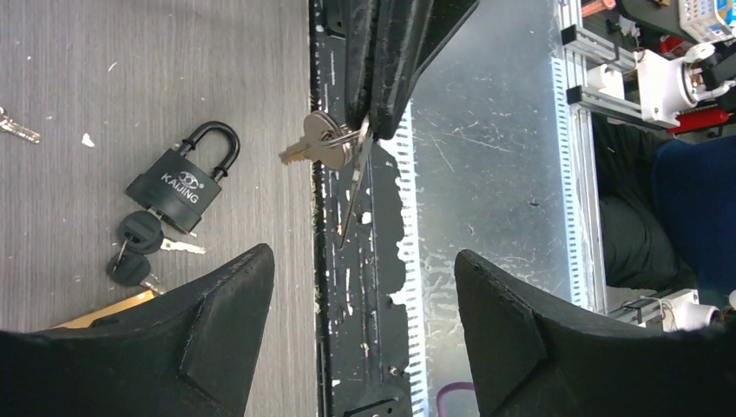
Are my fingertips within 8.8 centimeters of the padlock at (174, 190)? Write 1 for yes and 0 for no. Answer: 0
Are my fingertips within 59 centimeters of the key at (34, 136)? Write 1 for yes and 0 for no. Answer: 1
